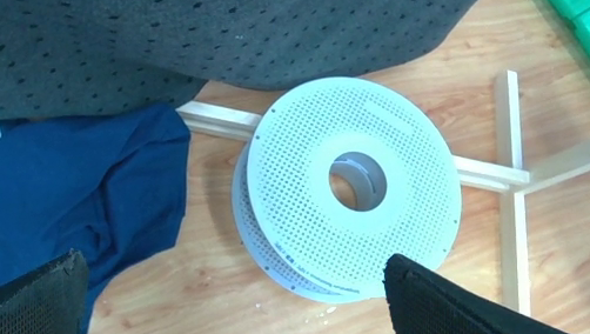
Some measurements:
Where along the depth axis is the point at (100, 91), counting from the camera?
14.4 in
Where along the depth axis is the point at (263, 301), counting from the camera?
18.0 in
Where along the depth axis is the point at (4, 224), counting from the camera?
14.4 in
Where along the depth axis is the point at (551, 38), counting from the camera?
26.9 in
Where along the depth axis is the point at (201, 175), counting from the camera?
18.7 in
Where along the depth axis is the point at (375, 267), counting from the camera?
16.9 in
